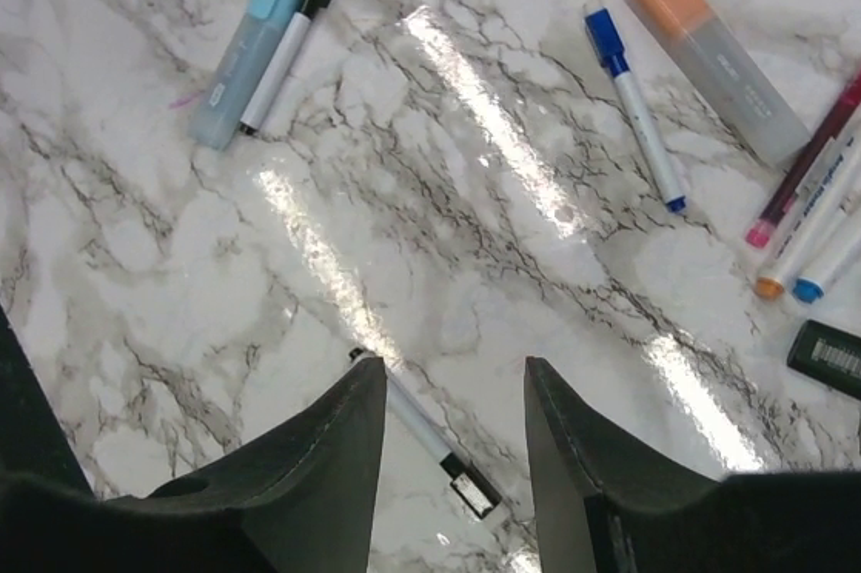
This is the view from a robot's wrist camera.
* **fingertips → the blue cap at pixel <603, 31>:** 0.213 metres
